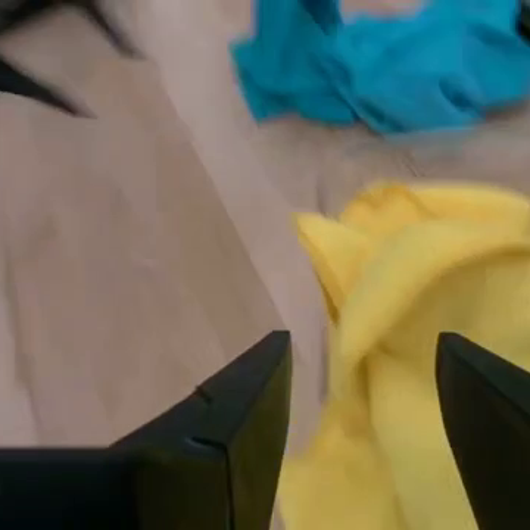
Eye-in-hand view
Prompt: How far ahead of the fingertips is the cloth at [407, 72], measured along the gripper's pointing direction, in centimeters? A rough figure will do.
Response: 30 centimeters.

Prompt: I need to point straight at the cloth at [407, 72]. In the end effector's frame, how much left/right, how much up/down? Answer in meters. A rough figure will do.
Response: Move 0.05 meters to the right and 0.07 meters up.

